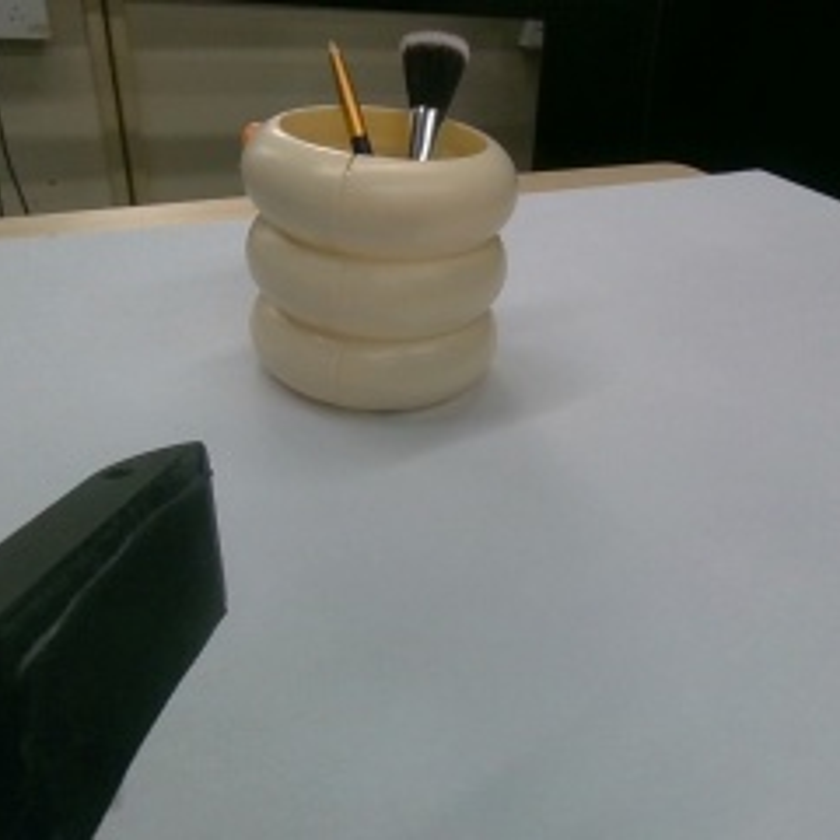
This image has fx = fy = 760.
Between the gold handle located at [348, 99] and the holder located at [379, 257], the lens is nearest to the holder.
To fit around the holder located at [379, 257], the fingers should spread 9.6 cm.
